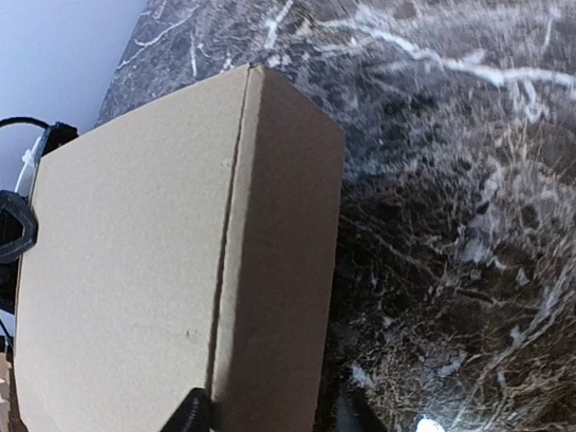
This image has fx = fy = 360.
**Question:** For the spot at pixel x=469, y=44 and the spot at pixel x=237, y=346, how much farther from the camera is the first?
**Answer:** I'd say 2.4 inches.

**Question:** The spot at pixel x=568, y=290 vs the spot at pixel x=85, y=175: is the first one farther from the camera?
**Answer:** nope

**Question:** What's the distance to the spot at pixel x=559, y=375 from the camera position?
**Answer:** Close to 4.1 inches.

